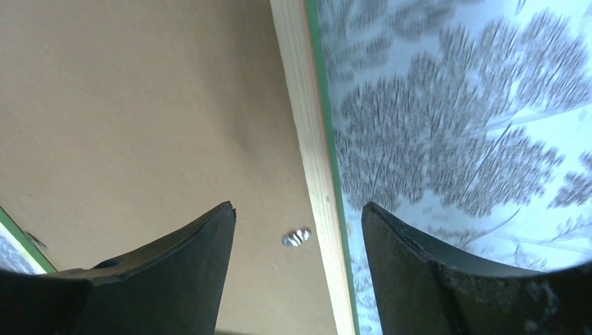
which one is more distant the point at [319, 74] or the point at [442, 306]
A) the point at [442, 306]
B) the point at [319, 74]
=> B)
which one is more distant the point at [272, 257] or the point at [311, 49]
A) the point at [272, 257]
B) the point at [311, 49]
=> A)
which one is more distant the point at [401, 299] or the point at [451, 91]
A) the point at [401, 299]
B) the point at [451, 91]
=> B)
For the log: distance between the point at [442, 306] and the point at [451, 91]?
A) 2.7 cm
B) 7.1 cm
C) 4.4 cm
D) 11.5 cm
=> D)
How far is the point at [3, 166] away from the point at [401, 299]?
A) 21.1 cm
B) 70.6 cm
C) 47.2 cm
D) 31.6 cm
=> D)
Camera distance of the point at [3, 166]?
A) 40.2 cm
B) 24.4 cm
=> B)
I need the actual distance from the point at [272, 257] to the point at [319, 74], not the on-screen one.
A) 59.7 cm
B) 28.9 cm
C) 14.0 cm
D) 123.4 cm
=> C)
